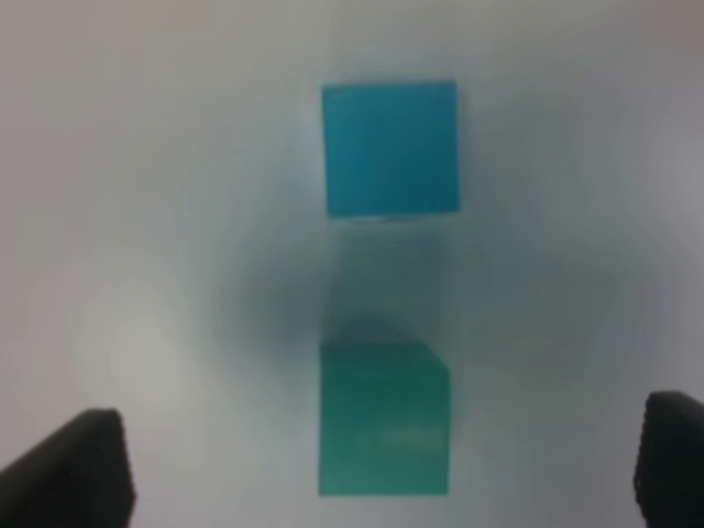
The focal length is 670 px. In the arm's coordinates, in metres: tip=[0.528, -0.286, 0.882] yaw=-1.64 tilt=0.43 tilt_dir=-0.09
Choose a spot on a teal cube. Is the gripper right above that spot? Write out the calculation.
Teal cube: at (383, 417)
Spot straight below the gripper: (351, 376)
Gap right in the image ≈ 0.009 m
Gap up in the image ≈ -0.011 m
Image right, in the arm's axes = (cos(yaw), sin(yaw)) = (cos(-1.64), sin(-1.64)) = (-0.069, -0.998)
Image up, in the arm's axes = (-sin(yaw), cos(yaw)) = (0.998, -0.069)
Move = gap right × image right + gap up × image up = 0.009 × (-0.069, -0.998) + (-0.011) × (0.998, -0.069) = (-0.012, -0.008) m
Target = tip + move = (0.528, -0.286) + (-0.012, -0.008) = (0.516, -0.294) m
Length of the move = √((-0.012)² + (-0.008)²) = 0.014 m
Lined up (within 0.02 m)? 0.014 < 0.02, so yes
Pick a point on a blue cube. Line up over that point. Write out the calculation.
Blue cube: at (391, 149)
Spot straight below the gripper: (351, 376)
Gap right in the image ≈ 0.011 m
Gap up in the image ≈ 0.064 m
Image right, in the arm's axes = (cos(yaw), sin(yaw)) = (cos(-1.64), sin(-1.64)) = (-0.069, -0.998)
Image up, in the arm's axes = (-sin(yaw), cos(yaw)) = (0.998, -0.069)
Move = gap right × image right + gap up × image up = 0.011 × (-0.069, -0.998) + 0.064 × (0.998, -0.069) = (0.063, -0.015) m
Target = tip + move = (0.528, -0.286) + (0.063, -0.015) = (0.591, -0.301) m
Length of the move = √(0.063² + (-0.015)²) = 0.065 m
Lined up to begin with (within 0.02 m)? 0.065 ≥ 0.02, so no
